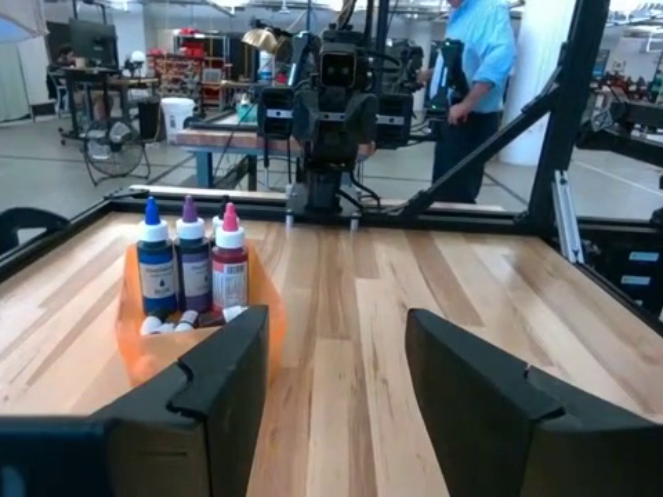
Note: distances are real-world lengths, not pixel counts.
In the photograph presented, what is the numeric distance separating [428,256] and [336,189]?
19.9 centimetres

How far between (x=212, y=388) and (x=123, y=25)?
5345 mm

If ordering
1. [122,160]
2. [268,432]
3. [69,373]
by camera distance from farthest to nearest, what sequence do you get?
1. [122,160]
2. [69,373]
3. [268,432]

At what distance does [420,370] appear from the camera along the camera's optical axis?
98 mm

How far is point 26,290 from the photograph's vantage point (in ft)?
1.576

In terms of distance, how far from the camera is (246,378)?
77mm

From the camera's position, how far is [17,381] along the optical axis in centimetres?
34.4

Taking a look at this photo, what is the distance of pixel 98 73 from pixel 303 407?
4.665 m

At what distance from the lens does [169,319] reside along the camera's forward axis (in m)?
0.440

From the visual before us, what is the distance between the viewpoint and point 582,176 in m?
4.398

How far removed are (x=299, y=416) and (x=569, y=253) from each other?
1.762ft

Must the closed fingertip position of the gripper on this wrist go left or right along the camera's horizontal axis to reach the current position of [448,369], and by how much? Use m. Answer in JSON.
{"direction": "right", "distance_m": 0.018}

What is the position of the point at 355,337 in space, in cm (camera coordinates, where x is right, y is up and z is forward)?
(2.3, -8.8, 44.4)

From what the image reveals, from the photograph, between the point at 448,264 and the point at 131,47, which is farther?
the point at 131,47

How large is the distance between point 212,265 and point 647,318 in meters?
0.490

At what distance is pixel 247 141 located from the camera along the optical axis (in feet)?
5.568

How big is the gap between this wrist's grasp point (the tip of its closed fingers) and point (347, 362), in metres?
0.307

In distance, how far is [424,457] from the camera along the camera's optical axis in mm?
309

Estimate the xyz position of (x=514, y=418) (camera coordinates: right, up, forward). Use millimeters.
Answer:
(26, -25, 65)

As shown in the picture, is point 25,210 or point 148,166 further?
point 148,166

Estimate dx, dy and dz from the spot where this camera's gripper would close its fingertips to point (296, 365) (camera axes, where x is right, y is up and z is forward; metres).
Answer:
(-0.035, -0.083, 0.285)

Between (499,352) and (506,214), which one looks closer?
(499,352)

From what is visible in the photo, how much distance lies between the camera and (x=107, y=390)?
345 mm

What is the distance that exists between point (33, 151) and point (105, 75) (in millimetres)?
1669

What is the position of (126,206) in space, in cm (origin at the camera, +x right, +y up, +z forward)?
(-36.1, 7.4, 76.5)

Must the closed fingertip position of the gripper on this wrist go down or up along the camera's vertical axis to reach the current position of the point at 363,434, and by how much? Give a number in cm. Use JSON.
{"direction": "down", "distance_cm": 11.5}

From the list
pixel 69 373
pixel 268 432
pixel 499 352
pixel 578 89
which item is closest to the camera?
pixel 499 352
